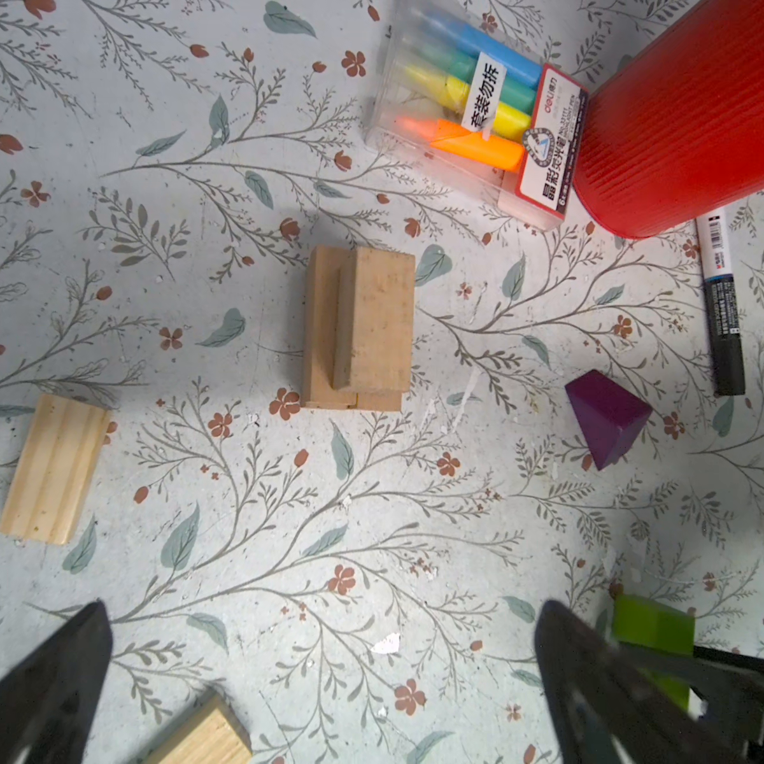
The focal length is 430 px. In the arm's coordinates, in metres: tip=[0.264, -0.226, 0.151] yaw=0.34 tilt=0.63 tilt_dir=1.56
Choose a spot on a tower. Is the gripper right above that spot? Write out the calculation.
Tower: pixel (361, 323)
Where the gripper would land: (253, 519)
Offset right in the picture ≈ 0.040 m
Offset up in the picture ≈ 0.087 m
Picture right, in the arm's axes = (cos(yaw), sin(yaw)) = (cos(0.34), sin(0.34)) = (0.943, 0.333)
Picture up, in the arm's axes = (-sin(yaw), cos(yaw)) = (-0.333, 0.943)
Move = offset right * picture right + offset up * picture up = 0.040 * (0.943, 0.333) + 0.087 * (-0.333, 0.943) = (0.009, 0.095) m
Target = tip + move = (0.264, -0.226) + (0.009, 0.095) = (0.273, -0.131) m
Length of the move = sqrt(0.009^2 + 0.095^2) = 0.095 m
Lined up (within 0.02 m)? 0.095 >= 0.02, so no
